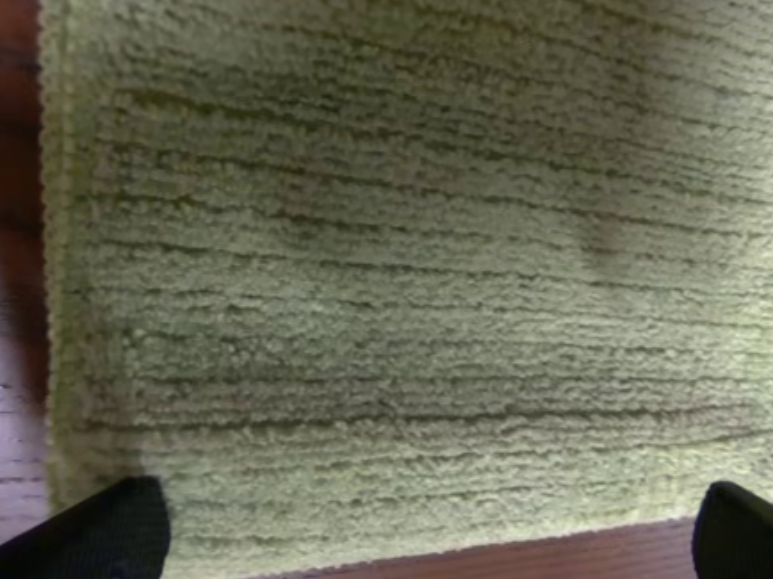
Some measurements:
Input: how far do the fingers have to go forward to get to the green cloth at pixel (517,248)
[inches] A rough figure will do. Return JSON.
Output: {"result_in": 2}
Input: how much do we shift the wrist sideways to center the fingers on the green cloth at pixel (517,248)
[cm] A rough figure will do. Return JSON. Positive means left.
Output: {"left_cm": -2}
